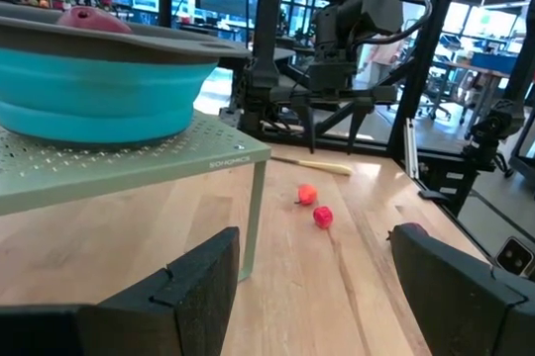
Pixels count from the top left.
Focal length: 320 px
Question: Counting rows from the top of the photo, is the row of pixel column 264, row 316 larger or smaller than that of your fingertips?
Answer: Larger

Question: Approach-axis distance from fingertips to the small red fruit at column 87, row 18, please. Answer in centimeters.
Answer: 9.8 cm

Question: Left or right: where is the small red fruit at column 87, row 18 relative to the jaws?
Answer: Left

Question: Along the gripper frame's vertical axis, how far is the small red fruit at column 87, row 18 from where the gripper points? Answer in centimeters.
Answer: Up by 8.0 cm

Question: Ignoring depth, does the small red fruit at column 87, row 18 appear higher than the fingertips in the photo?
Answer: Yes

